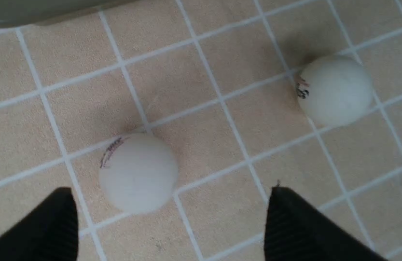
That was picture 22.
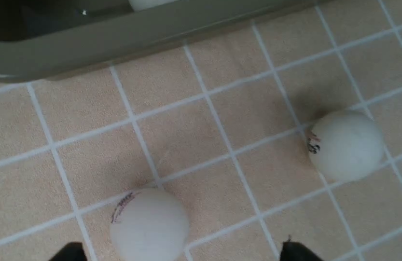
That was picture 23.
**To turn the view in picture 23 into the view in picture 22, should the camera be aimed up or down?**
Down

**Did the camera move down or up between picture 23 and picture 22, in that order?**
Down

